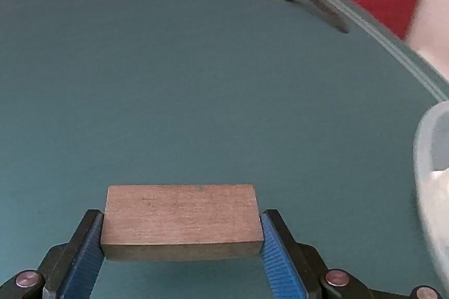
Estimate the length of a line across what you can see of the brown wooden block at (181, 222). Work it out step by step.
Real size ~ 2.9 cm
Edges: (181, 185), (181, 260)
Size in the image = 260 - 185 = 75 px
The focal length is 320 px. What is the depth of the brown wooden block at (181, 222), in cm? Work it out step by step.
Depth = focal length * real size / size in the image = 320 * 2.9 / 75 = 12.4 cm
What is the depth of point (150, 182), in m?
0.191
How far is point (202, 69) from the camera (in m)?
0.268
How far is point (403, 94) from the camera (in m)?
0.261
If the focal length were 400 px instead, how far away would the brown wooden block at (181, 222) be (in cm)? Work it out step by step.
Depth = focal length * real size / size in the image = 400 * 2.9 / 75 = 15.5 cm
